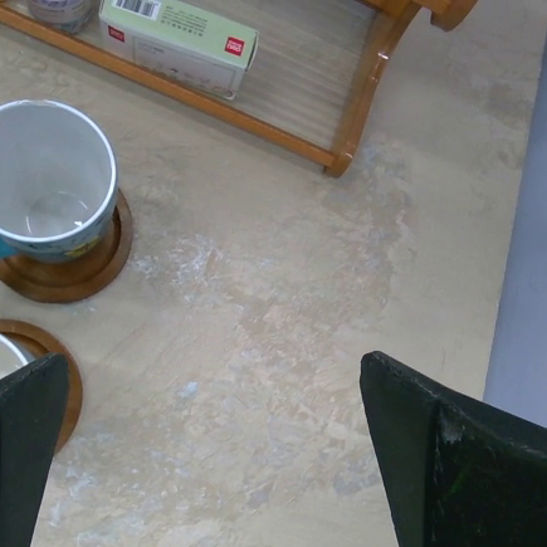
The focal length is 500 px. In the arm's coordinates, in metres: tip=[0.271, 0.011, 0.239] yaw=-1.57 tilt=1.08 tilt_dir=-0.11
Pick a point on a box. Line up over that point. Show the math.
Box: at (201, 49)
Where the gripper would land: (159, 382)
Gap right in the image ≈ 0.022 m
Gap up in the image ≈ 0.234 m
Image right, in the arm's axes = (cos(yaw), sin(yaw)) = (cos(-1.57), sin(-1.57)) = (0.001, -1.000)
Image up, in the arm's axes = (-sin(yaw), cos(yaw)) = (1.000, 0.001)
Move = gap right × image right + gap up × image up = 0.022 × (0.001, -1.000) + 0.234 × (1.000, 0.001) = (0.234, -0.022) m
Goal = tip + move = (0.271, 0.011) + (0.234, -0.022) = (0.505, -0.011) m
Length of the move = √(0.234² + (-0.022)²) = 0.235 m
Lined up already (within 0.02 m)? 0.235 ≥ 0.02, so no
